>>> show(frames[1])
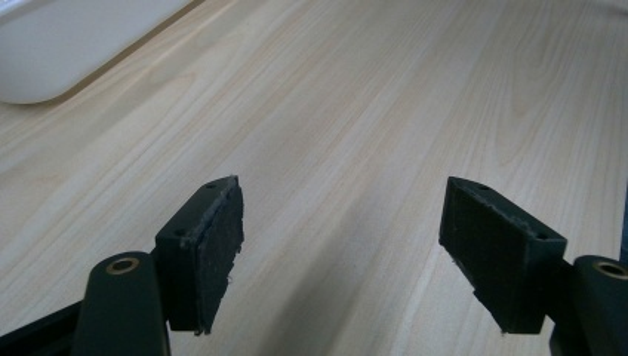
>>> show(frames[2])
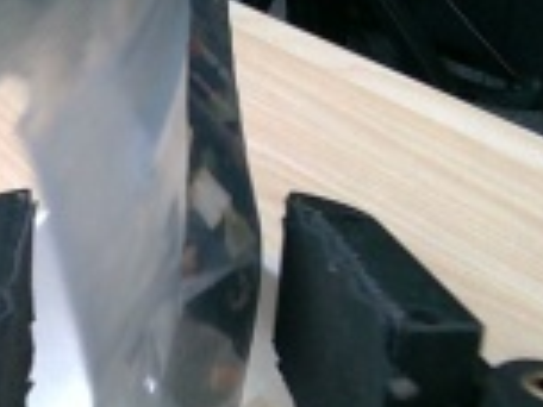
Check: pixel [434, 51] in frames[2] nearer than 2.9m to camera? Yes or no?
Yes.
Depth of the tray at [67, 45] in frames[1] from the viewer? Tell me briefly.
Roughly 0.145m from the viewpoint.
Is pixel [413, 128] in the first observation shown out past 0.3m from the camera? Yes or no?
No.
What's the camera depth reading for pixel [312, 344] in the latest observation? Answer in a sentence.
The camera is 0.095m from pixel [312, 344] in the latest observation.
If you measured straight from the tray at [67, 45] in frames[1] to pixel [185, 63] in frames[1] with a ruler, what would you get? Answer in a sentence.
My estimate is 0.055m.
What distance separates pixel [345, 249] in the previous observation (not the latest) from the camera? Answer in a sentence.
I'd estimate 0.146m.
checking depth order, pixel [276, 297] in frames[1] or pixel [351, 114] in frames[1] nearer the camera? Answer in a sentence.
The nearer one is pixel [276, 297] in frames[1].
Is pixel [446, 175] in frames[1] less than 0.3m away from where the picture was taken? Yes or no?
Yes.
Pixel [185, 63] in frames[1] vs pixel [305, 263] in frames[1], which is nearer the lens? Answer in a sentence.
Pixel [305, 263] in frames[1] is closer to the camera.
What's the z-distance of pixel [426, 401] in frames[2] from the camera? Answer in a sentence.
It's about 0.078m away.
